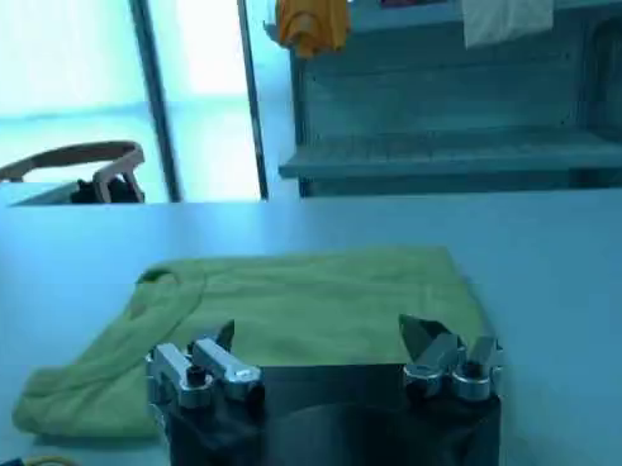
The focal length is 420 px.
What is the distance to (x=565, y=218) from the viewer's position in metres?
0.365

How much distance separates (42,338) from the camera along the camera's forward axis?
30.1 cm

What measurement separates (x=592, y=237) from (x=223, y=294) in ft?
0.958

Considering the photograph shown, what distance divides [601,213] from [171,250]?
1.326 ft

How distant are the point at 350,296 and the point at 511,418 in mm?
135

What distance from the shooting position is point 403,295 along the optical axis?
0.292 meters

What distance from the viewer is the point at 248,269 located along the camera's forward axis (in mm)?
350

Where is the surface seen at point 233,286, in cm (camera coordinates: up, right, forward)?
(-4.2, -6.0, 32.8)

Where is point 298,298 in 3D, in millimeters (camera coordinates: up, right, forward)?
(-47, -9, 304)

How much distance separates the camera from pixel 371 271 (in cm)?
32.5

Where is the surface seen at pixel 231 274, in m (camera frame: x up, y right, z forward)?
(-0.034, -0.066, 0.344)

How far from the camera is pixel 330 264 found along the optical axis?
0.341m

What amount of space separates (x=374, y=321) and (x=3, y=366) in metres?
0.249

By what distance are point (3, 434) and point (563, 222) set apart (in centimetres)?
42.2

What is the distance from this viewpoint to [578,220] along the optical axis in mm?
357

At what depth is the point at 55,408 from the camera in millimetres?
216

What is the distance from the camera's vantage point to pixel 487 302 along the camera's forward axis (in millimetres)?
270
